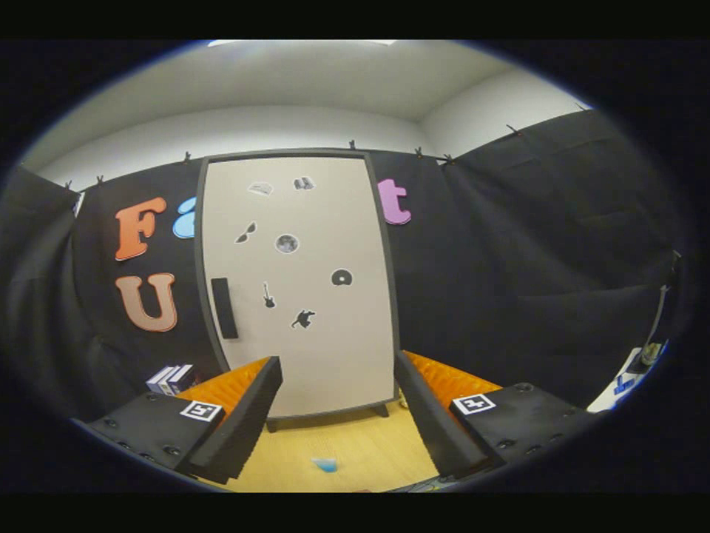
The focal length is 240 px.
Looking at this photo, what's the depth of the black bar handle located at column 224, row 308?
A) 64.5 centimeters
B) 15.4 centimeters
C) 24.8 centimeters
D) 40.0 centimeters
D
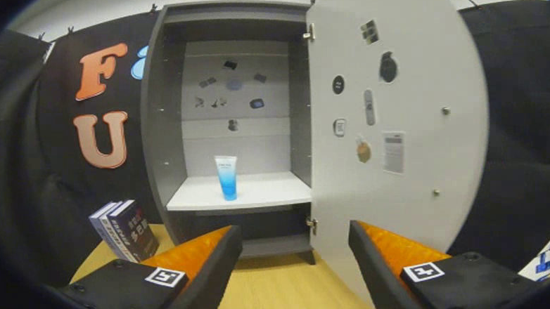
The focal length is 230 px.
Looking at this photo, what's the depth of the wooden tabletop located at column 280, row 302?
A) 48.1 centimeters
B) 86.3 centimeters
A
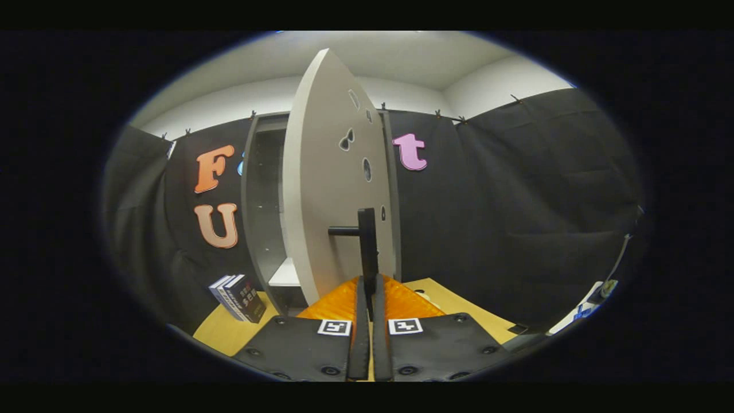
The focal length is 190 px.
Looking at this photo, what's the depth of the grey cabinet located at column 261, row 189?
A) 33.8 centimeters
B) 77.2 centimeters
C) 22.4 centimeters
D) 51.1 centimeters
D
